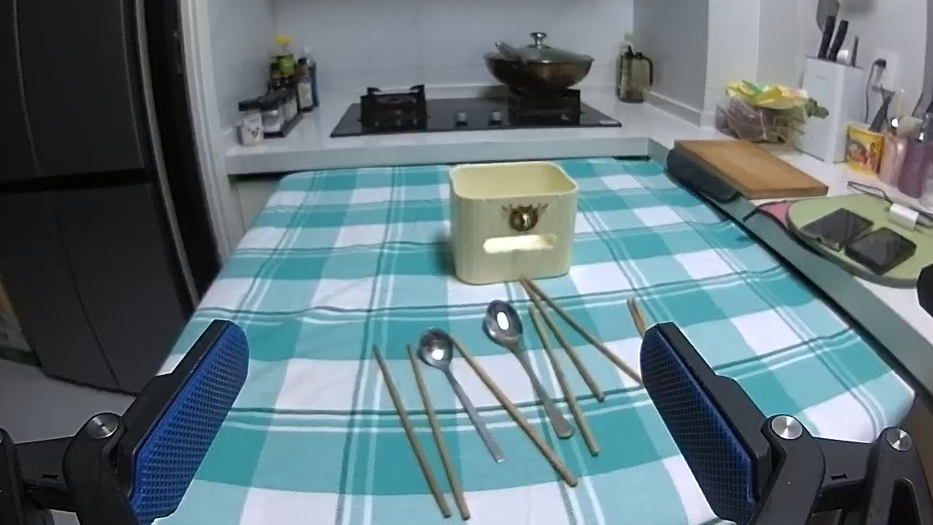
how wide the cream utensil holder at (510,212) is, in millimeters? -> approximately 159 mm
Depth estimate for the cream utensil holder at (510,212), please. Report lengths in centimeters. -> approximately 57.3 cm
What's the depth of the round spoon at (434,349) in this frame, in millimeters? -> approximately 469 mm
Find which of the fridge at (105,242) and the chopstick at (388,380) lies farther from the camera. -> the fridge
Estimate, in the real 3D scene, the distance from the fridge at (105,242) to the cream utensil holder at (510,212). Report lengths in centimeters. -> approximately 108.4 cm
